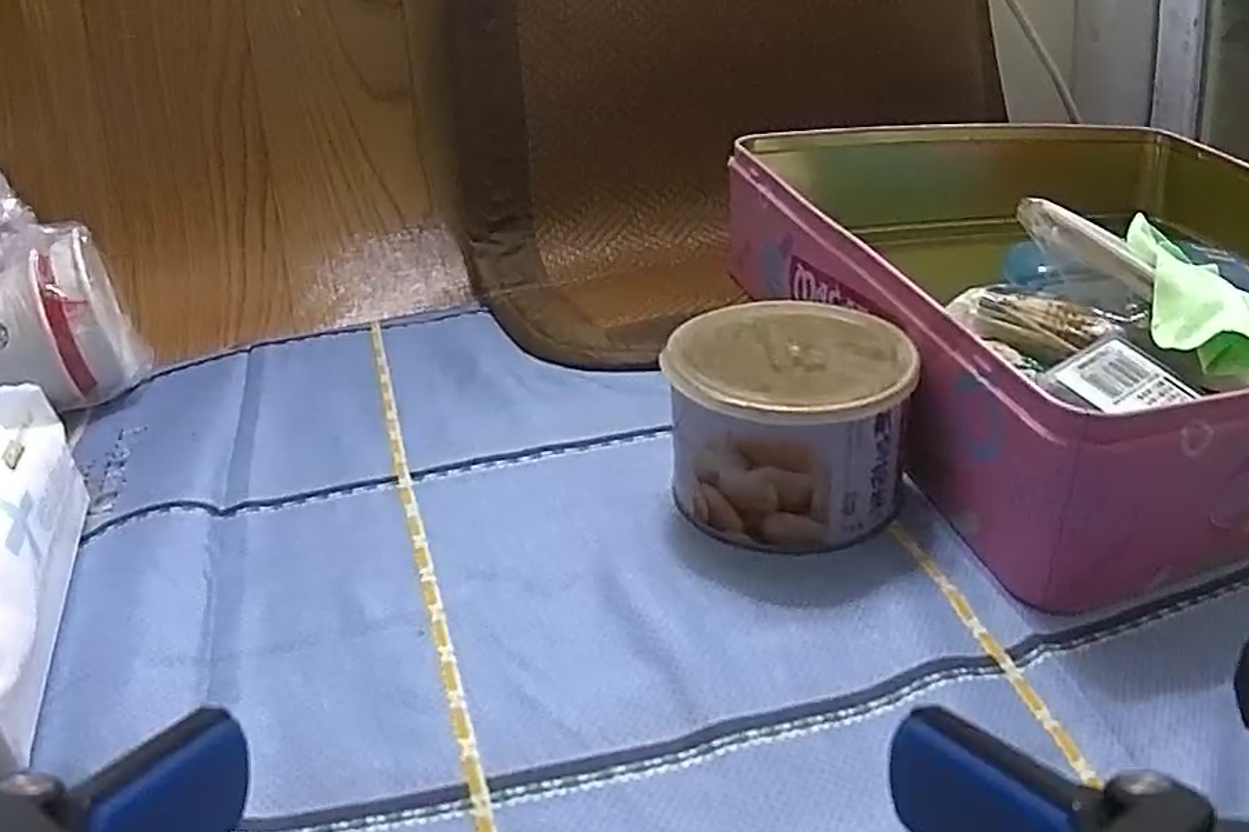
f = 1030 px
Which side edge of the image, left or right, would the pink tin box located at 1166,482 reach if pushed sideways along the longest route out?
left
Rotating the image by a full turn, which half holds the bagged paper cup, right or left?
left
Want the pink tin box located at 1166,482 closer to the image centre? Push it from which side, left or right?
right
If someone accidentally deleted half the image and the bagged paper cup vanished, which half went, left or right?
left
